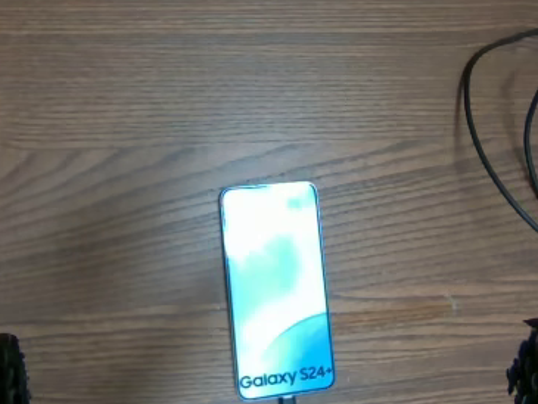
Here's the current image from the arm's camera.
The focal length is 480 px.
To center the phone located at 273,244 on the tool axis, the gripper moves 0.5 in to the right and 4.9 in down.
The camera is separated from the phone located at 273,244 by 14.4 in.
